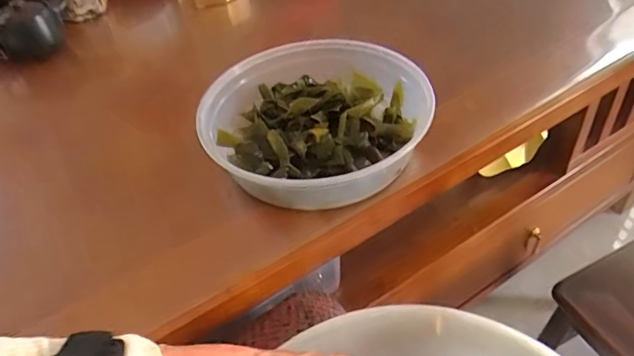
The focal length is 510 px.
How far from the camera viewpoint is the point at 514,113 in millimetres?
613

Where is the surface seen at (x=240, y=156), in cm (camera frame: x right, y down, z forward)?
(-7.9, -2.3, 52.7)

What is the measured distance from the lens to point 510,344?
39.8 cm

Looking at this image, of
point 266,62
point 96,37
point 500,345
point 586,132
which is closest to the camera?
point 500,345

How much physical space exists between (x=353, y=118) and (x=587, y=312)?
385 mm

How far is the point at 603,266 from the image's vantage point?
2.291 feet

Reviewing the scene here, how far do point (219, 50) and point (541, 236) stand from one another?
0.649 meters

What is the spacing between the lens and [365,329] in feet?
1.395

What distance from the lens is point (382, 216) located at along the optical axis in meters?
0.521

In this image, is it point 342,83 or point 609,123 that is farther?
point 609,123

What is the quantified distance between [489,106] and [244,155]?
30.7 centimetres

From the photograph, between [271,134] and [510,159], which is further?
[510,159]

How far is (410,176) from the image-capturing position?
0.545 m

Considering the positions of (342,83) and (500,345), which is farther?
(342,83)

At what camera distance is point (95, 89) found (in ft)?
2.993

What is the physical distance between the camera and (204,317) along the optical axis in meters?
0.445

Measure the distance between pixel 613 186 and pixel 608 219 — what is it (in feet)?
0.713

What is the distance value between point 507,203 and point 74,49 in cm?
74.6

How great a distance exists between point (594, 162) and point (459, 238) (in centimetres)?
29.3

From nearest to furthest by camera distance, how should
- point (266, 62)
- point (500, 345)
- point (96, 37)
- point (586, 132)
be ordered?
point (500, 345) → point (266, 62) → point (586, 132) → point (96, 37)

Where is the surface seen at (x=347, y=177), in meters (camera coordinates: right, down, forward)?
(0.027, 0.000, 0.455)

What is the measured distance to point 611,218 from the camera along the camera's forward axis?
1113 mm

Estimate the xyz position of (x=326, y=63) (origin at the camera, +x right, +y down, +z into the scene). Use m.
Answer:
(0.012, -0.141, 0.627)
